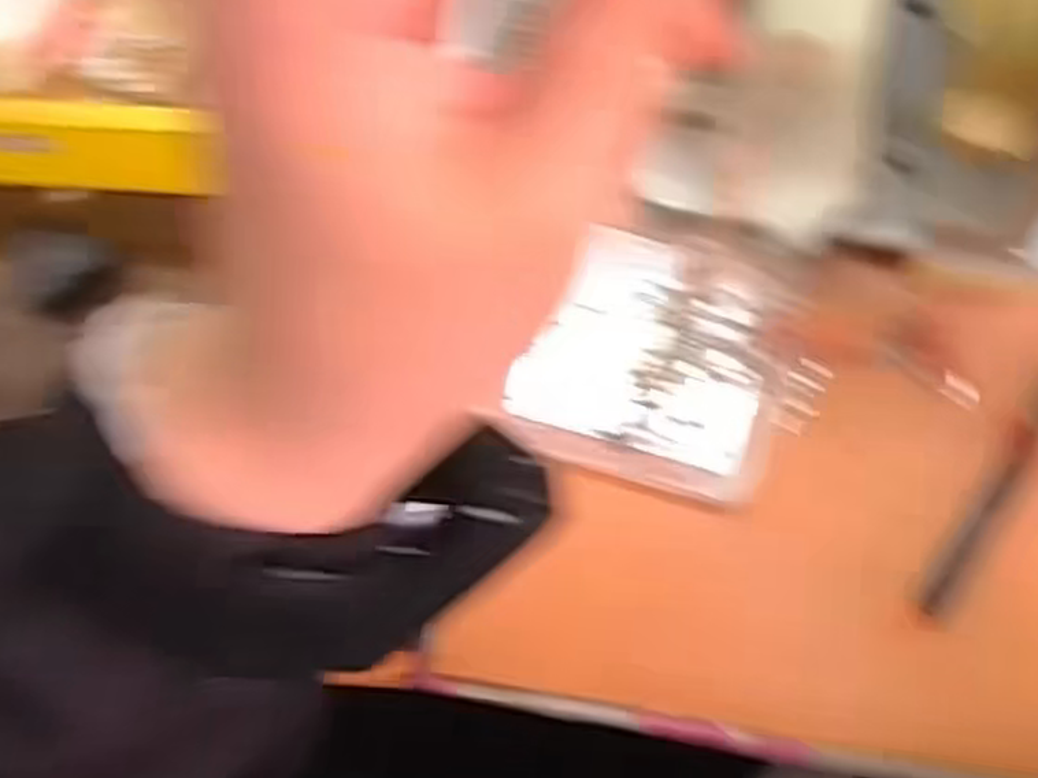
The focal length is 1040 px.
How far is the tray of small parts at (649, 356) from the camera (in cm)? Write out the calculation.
Edges: (697, 217), (622, 480)
Real size ≈ 10.4 cm
Size in the image = √((697 − 622)² + (480 − 217)²) = 273 px
Depth = focal length × real size / size in the image = 1040 × 10.4 / 273 = 39.6 cm
